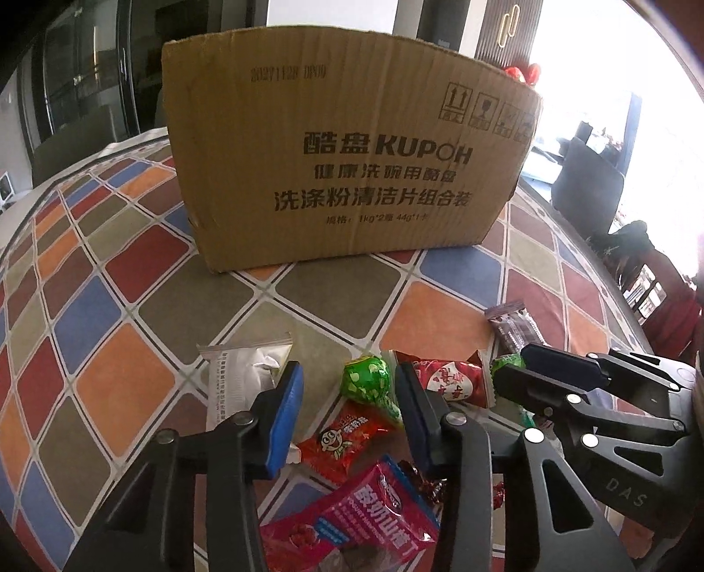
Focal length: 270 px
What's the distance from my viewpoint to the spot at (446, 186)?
Roughly 0.159 m.
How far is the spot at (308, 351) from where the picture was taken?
Roughly 0.150 m.
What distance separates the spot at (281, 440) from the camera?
Roughly 0.076 m.
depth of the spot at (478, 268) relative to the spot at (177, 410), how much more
Roughly 0.094 m.
